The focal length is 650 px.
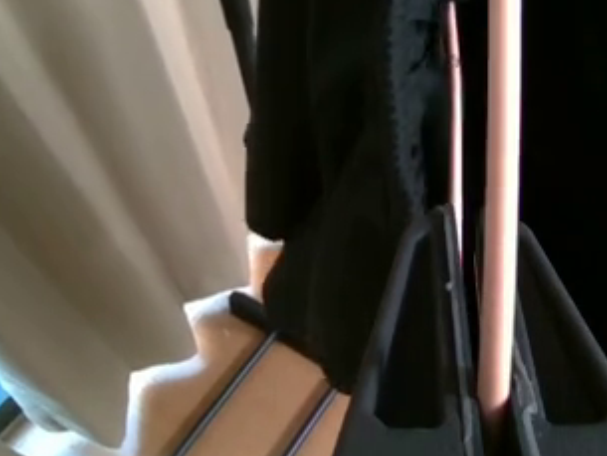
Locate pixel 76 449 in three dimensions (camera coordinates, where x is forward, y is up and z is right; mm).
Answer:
(1232, -400, -401)

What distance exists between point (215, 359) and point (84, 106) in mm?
592

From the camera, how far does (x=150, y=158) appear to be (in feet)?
3.268

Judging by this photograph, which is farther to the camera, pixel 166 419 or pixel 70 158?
pixel 166 419

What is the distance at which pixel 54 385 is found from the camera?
1.009 metres

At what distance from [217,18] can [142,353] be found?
59.7 centimetres

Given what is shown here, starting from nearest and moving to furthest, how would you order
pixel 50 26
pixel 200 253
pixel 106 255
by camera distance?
pixel 50 26
pixel 106 255
pixel 200 253

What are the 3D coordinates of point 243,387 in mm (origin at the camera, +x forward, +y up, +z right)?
(1260, -305, -109)

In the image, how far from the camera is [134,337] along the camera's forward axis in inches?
46.09

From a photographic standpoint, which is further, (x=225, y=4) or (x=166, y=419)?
(x=166, y=419)

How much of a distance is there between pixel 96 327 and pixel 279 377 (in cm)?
34.4

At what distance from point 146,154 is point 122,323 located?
0.308 meters

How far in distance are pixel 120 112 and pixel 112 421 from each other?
560mm

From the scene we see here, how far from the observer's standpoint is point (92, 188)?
0.920m

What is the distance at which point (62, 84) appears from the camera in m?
0.860

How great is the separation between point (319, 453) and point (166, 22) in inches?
29.18

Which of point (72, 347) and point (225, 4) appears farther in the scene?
point (72, 347)

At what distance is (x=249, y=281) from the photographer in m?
1.346

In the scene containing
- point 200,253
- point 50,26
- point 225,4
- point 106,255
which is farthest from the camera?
point 200,253

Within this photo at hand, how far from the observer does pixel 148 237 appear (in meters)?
1.131

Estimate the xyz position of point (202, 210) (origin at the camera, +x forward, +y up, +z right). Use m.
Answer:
(1.115, 0.027, -0.161)

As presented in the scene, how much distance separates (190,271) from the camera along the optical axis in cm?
123.8

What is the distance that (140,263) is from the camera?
106.6 centimetres
